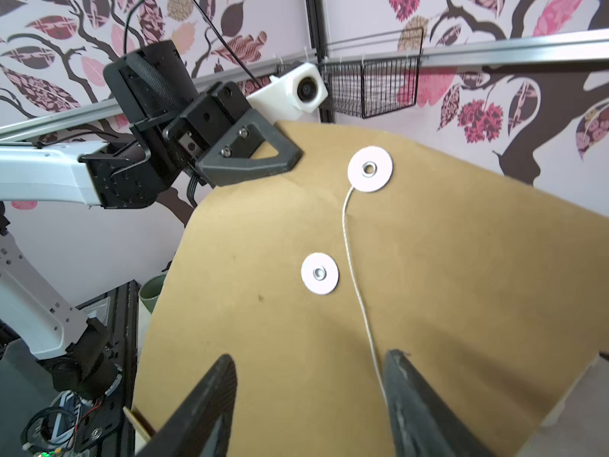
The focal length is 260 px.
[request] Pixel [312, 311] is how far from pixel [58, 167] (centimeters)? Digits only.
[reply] 29.0
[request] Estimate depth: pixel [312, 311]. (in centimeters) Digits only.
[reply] 15.3
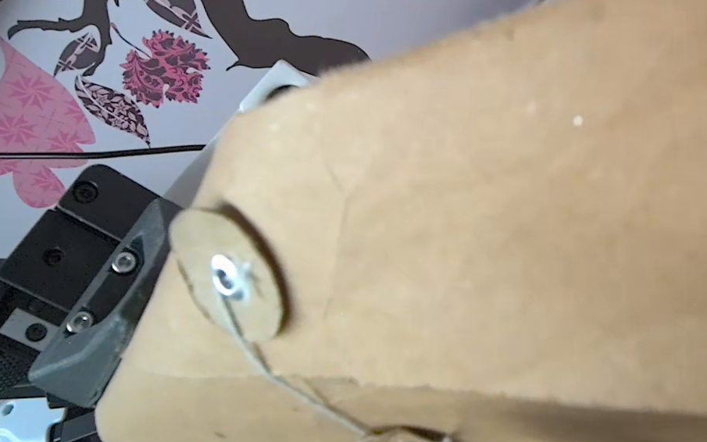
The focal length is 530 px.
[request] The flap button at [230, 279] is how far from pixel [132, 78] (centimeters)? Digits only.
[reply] 57.4
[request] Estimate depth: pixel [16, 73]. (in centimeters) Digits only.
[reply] 58.9
